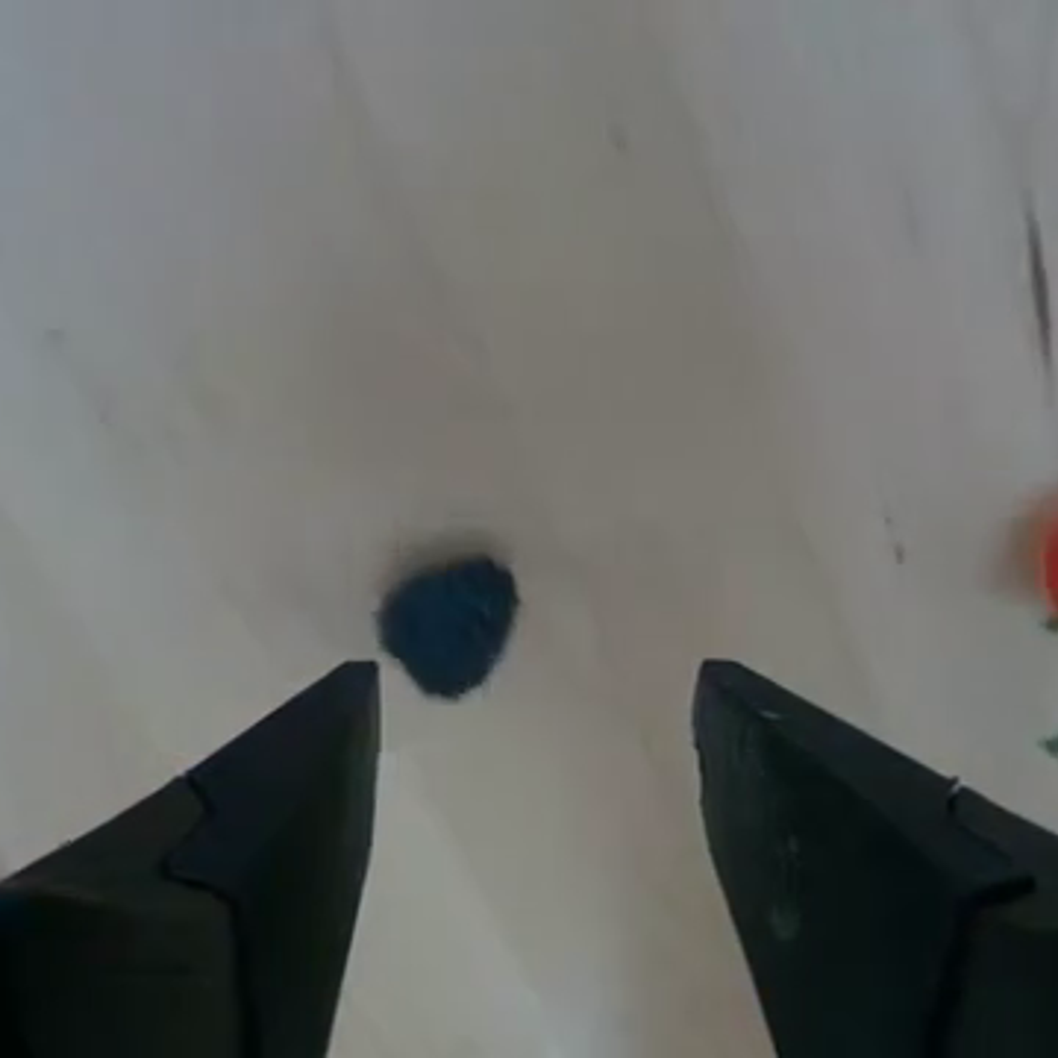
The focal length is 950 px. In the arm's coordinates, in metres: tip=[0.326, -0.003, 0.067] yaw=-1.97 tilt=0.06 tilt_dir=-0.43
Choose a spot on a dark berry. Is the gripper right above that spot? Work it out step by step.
Dark berry: pixel (448, 624)
Spot straight below the gripper: (506, 511)
Error right in the image ≈ -0.011 m
Error up in the image ≈ -0.022 m
Image right, in the arm's axes = (cos(yaw), sin(yaw)) = (cos(-1.97), sin(-1.97)) = (-0.389, -0.921)
Image up, in the arm's axes = (-sin(yaw), cos(yaw)) = (0.921, -0.389)
Move = error right × image right + error up × image up = -0.011 × (-0.389, -0.921) + (-0.022) × (0.921, -0.389) = (-0.016, 0.019) m
New position = tip + move = (0.326, -0.003) + (-0.016, 0.019) = (0.310, 0.016) m
Length of the move = √((-0.016)² + 0.019²) = 0.025 m
Lined up (within 0.02 m)? 0.025 ≥ 0.02, so no
